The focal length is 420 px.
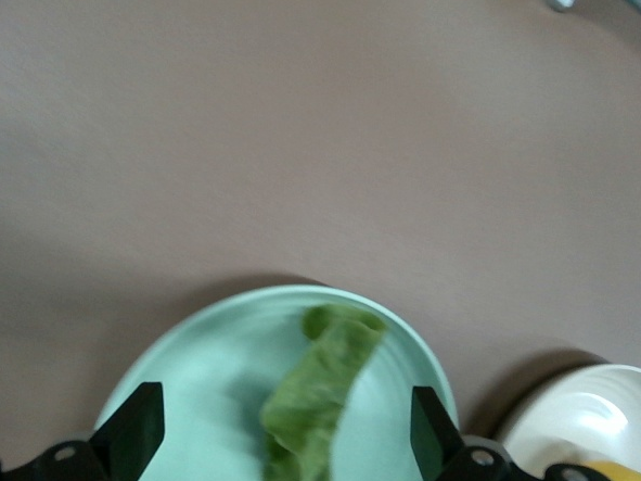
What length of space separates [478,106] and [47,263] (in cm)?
27.1

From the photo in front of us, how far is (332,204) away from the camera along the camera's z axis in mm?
249

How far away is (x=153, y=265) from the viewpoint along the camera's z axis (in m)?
0.216

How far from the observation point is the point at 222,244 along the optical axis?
0.228 metres

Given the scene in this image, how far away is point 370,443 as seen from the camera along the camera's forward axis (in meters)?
0.252

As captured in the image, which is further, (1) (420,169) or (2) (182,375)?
(1) (420,169)

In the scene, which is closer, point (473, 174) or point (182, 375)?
point (182, 375)

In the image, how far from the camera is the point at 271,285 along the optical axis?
23.8 centimetres

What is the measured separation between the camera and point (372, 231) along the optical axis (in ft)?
0.849

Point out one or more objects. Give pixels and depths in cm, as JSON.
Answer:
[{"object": "leaf", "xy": [317, 406], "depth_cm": 22.4}]

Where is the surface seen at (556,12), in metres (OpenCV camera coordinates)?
(0.169, -0.163, 0.303)

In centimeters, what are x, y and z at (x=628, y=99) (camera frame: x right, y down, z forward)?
(24.2, -11.1, 33.2)

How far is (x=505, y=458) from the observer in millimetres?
105

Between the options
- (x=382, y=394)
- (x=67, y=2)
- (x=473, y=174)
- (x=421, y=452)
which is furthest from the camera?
(x=473, y=174)

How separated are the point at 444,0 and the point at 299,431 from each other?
27.4 centimetres

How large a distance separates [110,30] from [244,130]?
0.079 metres

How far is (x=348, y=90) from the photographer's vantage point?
0.819 ft

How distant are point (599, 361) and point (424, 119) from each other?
0.241 meters
